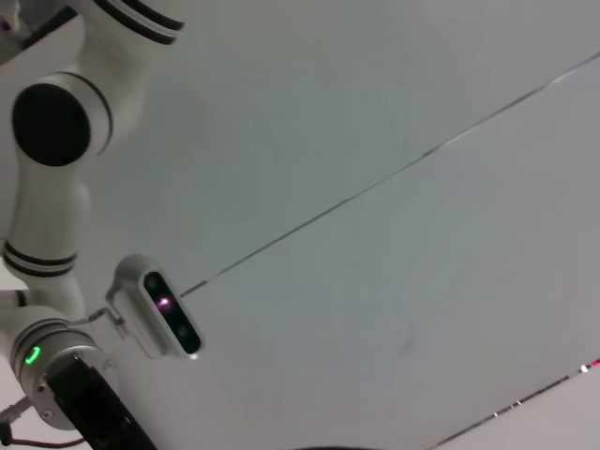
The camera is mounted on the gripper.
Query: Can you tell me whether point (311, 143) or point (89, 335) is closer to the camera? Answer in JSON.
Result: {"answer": "point (89, 335)"}
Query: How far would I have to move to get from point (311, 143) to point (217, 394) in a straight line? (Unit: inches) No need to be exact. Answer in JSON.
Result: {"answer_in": 17}
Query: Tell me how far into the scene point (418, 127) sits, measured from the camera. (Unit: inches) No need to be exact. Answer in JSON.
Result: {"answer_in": 33}
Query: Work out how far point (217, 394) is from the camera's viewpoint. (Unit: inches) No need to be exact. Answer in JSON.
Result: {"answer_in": 37}
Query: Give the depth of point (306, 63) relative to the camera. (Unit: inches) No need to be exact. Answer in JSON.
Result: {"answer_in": 33}
